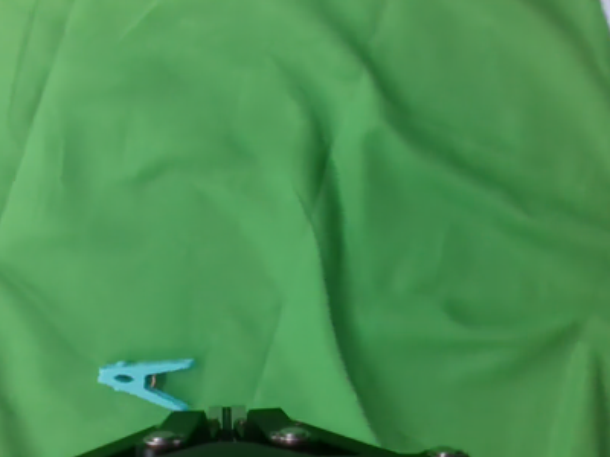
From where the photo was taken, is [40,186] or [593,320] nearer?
[40,186]

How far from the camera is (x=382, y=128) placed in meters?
0.42

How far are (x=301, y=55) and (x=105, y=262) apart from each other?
173 millimetres

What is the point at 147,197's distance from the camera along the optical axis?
1.349 feet

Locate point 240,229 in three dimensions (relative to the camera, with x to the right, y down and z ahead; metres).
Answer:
(-0.039, 0.000, 0.416)

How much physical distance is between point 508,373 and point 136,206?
247 mm

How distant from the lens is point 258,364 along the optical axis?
1.364ft

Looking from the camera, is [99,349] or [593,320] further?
[593,320]

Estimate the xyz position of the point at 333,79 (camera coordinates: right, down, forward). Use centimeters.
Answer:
(1.7, -9.0, 42.3)

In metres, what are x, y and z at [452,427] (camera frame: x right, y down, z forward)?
(0.088, 0.120, 0.427)

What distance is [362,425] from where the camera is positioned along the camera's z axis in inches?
16.31

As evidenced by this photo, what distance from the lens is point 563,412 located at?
0.43 m

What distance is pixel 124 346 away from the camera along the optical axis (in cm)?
40.8

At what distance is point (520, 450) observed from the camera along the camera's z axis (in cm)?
43.1

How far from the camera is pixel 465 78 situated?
0.43 metres

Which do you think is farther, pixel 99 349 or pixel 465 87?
pixel 465 87

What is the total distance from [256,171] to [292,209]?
31 mm

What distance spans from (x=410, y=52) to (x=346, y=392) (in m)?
0.21

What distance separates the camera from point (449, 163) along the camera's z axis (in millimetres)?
429

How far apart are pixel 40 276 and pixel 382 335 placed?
0.688 ft

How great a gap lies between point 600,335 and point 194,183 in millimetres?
262
